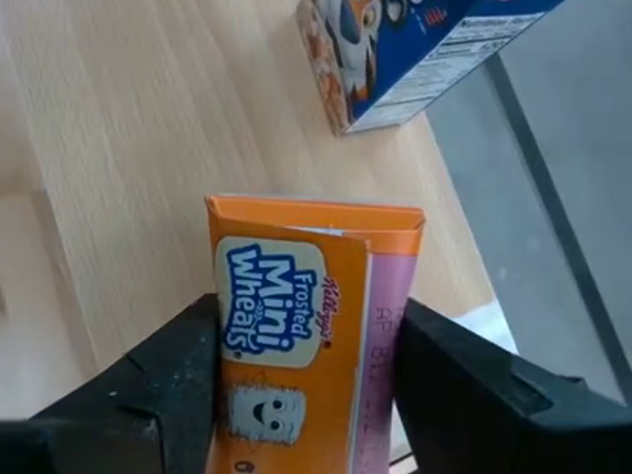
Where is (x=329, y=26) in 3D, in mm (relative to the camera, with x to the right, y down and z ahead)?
(6, -97, 230)

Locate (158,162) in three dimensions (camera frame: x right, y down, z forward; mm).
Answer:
(-71, -33, 218)

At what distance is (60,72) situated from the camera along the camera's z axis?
0.21 meters

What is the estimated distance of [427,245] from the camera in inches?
10.22

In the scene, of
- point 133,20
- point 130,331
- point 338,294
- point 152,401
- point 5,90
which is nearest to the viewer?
point 152,401

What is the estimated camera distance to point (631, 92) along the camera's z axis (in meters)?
1.84

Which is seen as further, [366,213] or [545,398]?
[366,213]

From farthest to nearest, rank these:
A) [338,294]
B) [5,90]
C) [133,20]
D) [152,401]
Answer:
[5,90]
[133,20]
[338,294]
[152,401]

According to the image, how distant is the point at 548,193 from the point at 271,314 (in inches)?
66.58

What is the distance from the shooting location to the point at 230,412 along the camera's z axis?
0.293 feet

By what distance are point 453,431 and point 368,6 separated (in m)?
0.17

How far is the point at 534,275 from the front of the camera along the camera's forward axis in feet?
5.00

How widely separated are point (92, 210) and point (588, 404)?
0.19m

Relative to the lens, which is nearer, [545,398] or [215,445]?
[545,398]

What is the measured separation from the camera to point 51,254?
1.065ft

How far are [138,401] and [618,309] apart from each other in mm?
1833

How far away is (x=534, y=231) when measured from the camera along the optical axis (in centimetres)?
155.7

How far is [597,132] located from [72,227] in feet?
6.20

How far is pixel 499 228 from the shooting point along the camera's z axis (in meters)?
1.51

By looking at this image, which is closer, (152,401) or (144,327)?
(152,401)

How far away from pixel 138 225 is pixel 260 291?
0.14 m

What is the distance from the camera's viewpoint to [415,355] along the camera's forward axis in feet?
0.30

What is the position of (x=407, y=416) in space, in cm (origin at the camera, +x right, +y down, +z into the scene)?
(1.7, 3.3, 9.4)
